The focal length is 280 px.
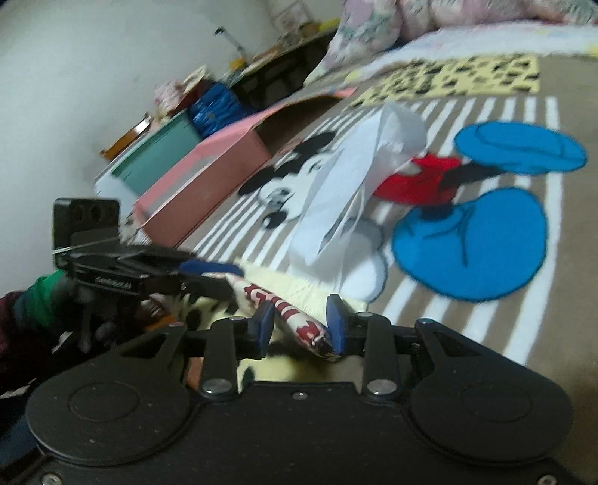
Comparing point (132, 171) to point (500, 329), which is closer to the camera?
point (500, 329)

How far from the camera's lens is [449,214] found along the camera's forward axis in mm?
155

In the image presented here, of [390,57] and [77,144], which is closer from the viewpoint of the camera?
[390,57]

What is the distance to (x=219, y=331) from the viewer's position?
8.4 cm

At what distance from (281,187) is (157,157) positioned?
1259 millimetres

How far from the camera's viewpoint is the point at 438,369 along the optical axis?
0.057 m

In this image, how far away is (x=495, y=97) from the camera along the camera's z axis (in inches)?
8.56

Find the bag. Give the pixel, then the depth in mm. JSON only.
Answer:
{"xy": [299, 320], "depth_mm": 133}

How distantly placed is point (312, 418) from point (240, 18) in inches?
99.65

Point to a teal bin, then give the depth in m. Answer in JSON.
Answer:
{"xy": [157, 157], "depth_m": 1.274}

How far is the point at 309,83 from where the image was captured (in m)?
1.087

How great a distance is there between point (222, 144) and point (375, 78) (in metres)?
0.344

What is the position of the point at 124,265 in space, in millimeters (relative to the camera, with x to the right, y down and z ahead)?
(-147, 21, 200)

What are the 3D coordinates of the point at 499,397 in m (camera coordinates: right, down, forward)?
(0.044, 0.035, 0.042)

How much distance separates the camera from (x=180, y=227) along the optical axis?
1.228 ft

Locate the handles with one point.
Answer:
(347, 197)

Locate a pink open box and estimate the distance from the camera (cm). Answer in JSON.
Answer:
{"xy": [209, 175], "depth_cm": 37.9}

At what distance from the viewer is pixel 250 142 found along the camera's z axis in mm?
410

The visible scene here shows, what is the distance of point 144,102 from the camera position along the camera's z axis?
149.6cm

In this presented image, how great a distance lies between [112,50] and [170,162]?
1080mm

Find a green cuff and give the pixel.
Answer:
(40, 298)

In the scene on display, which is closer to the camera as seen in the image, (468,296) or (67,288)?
(468,296)
